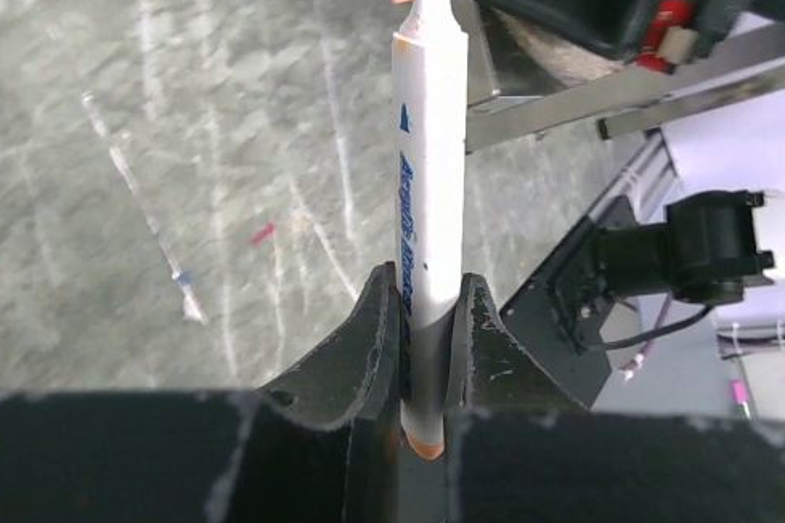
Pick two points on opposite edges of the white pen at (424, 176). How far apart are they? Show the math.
Physical size ≈ 1.1 cm
Opposite edges: (398, 176), (463, 176)
Size in pixels = 463 - 398 = 65 px
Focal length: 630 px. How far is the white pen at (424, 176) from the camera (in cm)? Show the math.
Depth = focal length × physical size / size in pixels = 630 × 1.1 / 65 = 10.7 cm
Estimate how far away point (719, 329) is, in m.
0.84
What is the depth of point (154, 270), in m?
0.26
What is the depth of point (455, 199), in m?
0.11
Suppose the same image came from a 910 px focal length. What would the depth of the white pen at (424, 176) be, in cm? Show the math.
Depth = focal length × physical size / size in pixels = 910 × 1.1 / 65 = 15.4 cm
